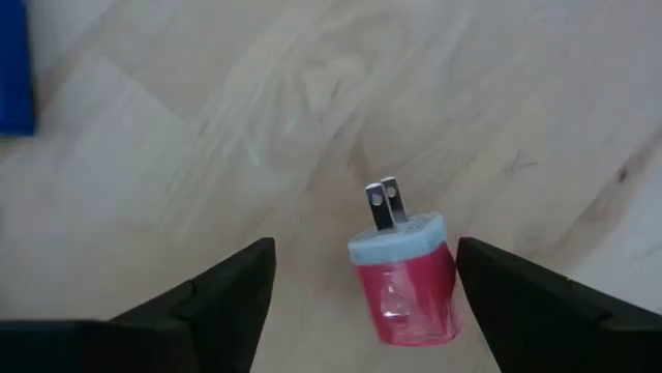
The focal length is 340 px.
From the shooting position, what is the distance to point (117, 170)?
0.414 feet

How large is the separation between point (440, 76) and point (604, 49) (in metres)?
0.064

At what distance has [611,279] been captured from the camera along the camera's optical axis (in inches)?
5.03

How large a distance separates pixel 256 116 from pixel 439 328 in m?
0.096

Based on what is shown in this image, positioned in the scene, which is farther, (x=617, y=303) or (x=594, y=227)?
(x=594, y=227)

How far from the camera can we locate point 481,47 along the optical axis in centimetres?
12.6

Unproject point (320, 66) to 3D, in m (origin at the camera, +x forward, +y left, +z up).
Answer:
(0.126, 0.005, 0.046)

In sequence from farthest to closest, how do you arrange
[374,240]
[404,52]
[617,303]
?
[404,52], [374,240], [617,303]

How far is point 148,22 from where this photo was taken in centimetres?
12.5

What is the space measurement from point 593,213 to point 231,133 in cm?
14.2

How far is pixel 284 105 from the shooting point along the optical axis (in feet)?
0.413

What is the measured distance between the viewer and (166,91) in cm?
12.6

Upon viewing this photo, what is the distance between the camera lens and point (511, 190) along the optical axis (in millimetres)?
127

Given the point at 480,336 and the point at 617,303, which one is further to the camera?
the point at 480,336

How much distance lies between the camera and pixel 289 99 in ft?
0.413

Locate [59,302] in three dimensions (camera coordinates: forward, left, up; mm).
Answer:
(127, 105, -43)

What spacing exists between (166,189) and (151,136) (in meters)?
0.021

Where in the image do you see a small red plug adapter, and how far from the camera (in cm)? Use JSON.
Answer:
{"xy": [402, 288], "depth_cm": 10.0}
